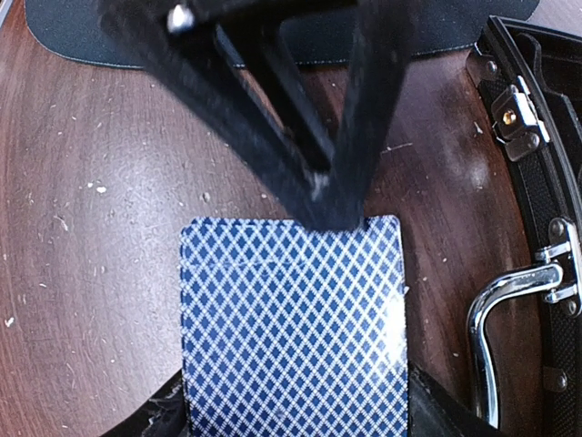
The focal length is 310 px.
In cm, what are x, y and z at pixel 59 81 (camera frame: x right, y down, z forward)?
(-12.9, -7.4, 12.4)

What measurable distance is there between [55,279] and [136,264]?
0.044m

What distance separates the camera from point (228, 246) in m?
0.082

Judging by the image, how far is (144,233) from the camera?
0.348 feet

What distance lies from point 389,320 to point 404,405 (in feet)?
0.088

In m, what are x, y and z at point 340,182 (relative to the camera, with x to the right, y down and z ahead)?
(0.011, -0.008, 0.072)

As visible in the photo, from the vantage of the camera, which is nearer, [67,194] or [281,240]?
[281,240]

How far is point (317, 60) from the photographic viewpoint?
11.9cm

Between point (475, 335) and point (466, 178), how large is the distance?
60 millimetres

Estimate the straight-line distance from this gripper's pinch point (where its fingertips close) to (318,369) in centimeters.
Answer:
2.2

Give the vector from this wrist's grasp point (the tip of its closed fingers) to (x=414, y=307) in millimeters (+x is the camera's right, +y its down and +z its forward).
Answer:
(40, -23, 7)

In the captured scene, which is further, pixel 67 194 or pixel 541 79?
pixel 67 194

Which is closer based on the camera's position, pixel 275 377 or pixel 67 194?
pixel 275 377

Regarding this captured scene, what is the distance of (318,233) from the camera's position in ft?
0.277

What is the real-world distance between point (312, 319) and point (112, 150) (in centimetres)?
10.5

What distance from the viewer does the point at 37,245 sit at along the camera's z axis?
105mm

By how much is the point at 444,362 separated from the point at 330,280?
0.192 ft

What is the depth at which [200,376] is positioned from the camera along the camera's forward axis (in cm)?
7.4

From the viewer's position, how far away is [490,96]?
10.9 cm

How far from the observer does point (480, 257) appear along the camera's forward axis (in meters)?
0.103

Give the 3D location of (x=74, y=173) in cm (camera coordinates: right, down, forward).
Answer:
(-9.8, -1.9, 11.2)

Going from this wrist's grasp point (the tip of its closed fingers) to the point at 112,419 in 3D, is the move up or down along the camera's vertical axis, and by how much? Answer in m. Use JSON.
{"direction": "down", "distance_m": 0.027}

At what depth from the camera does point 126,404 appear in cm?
9.2

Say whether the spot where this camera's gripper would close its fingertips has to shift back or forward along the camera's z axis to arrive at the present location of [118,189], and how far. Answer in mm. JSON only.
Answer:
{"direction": "forward", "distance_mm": 18}

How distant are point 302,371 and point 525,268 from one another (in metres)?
0.079
